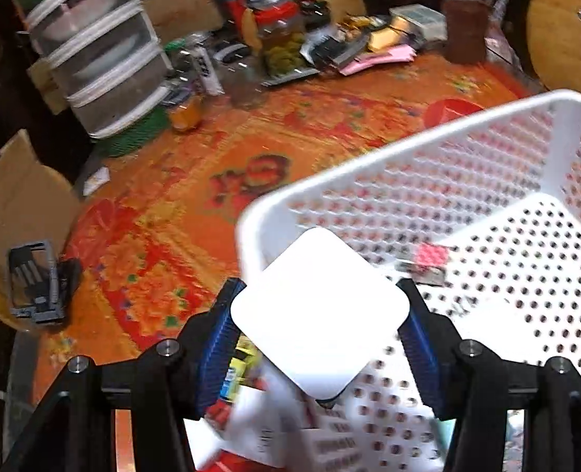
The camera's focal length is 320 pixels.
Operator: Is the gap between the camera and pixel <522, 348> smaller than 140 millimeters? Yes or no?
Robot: no
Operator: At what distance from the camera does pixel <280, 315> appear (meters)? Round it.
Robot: 0.10 meters
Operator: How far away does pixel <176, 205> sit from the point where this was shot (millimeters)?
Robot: 450 millimeters
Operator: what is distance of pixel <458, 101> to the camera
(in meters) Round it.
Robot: 0.41 meters
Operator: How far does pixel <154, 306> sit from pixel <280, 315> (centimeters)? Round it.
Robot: 30 centimeters
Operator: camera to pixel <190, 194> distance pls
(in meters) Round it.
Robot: 0.45 meters
